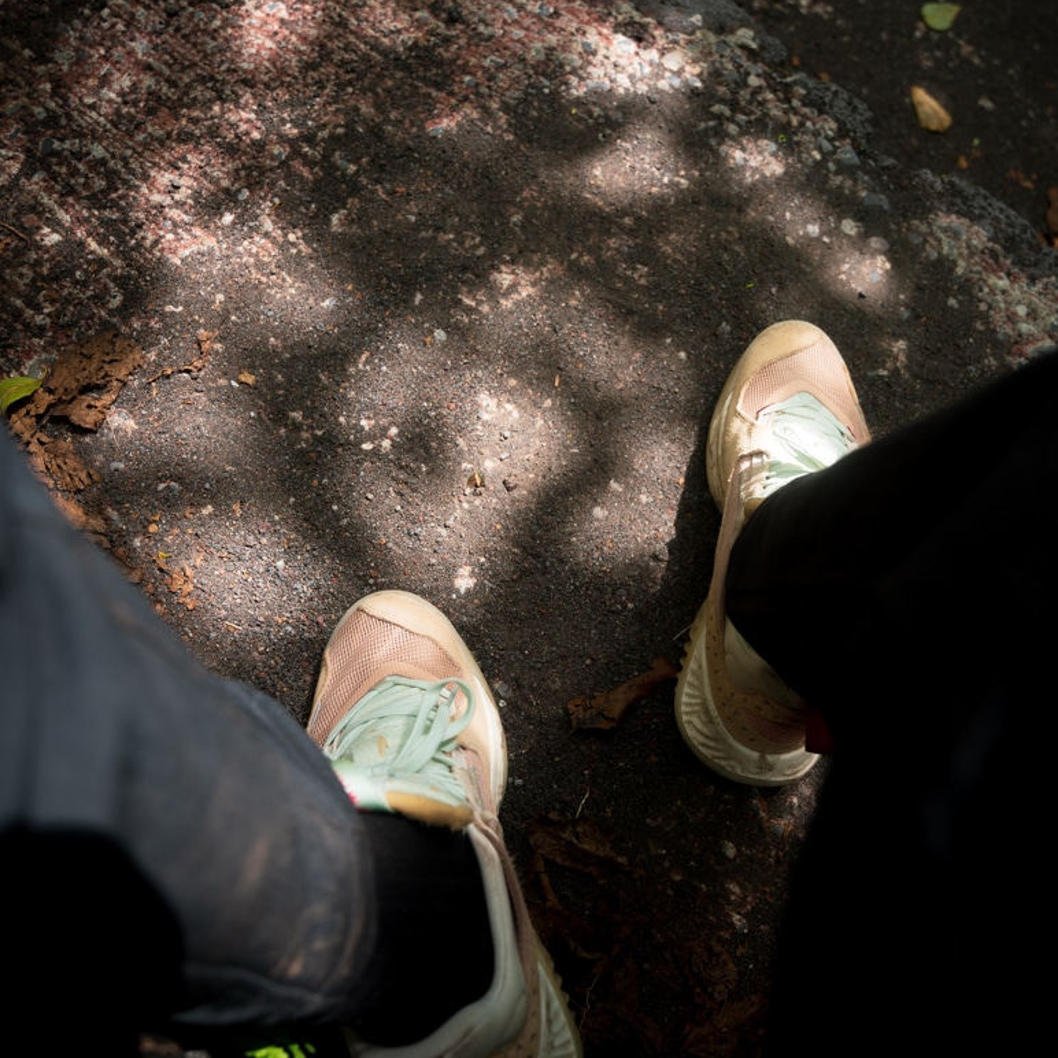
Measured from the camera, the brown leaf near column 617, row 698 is 57.0 cm away.
